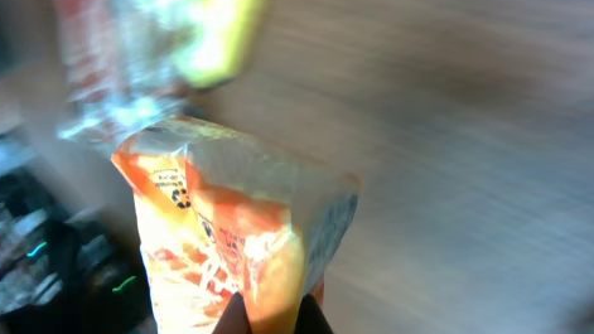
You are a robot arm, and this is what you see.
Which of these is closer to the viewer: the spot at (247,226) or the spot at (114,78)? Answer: Going with the spot at (247,226).
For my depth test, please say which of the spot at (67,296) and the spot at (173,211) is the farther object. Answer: Probably the spot at (67,296).
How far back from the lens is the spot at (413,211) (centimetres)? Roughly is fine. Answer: Looks like 17 cm.
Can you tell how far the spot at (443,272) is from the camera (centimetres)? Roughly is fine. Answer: Estimated at 17 cm.
